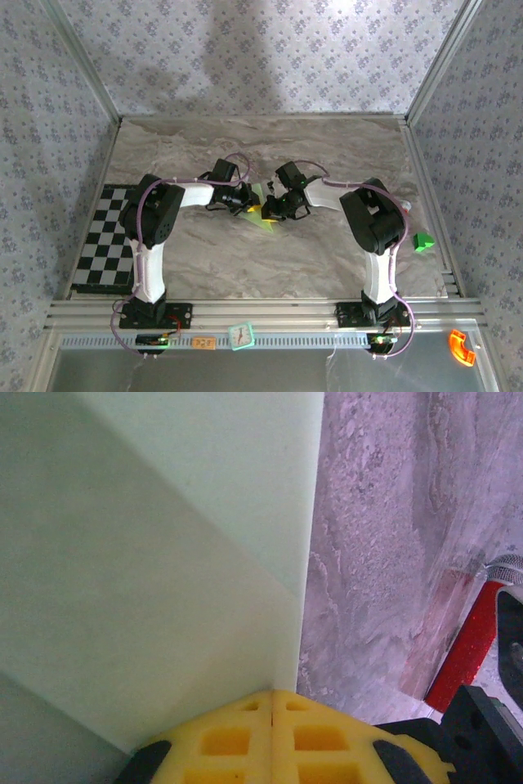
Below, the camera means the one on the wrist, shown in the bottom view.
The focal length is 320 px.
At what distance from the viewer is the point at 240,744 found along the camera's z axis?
70 mm

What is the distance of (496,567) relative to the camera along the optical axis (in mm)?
420

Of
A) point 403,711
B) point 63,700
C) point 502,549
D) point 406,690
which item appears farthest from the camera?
point 502,549

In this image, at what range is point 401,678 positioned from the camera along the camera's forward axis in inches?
9.93

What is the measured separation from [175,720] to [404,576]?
133 millimetres

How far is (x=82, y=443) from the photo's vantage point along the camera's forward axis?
0.127 feet

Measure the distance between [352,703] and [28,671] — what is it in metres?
0.156

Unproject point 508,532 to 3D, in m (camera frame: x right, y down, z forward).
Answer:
(0.391, -0.090, 0.512)

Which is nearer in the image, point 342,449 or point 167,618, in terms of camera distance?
point 167,618

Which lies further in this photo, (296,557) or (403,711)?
(403,711)

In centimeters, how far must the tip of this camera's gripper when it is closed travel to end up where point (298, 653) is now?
1.8

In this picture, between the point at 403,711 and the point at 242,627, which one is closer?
the point at 242,627

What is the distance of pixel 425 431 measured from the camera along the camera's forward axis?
0.385 ft

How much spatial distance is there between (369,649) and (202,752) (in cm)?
11.5

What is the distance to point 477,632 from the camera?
0.418m

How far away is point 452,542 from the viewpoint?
21.9 cm

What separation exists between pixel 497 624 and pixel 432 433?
2.97 inches

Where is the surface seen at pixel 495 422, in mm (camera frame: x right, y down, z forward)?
(139, -101, 192)

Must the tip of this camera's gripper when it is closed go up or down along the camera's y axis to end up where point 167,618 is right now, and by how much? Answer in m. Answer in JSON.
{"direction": "up", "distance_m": 0.030}

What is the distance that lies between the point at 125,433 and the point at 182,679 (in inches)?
1.78

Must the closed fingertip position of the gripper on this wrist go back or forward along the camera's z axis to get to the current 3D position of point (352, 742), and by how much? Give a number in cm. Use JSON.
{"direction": "back", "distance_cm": 3.1}

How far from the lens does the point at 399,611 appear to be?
0.177 m

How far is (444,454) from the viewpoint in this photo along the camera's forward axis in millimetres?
143

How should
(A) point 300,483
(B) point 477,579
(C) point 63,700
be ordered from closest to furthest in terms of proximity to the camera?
(C) point 63,700 < (A) point 300,483 < (B) point 477,579

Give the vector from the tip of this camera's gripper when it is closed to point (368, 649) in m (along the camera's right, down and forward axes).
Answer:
(0.049, -0.005, 0.064)

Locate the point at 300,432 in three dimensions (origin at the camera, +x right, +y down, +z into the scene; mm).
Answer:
(7, -32, 65)
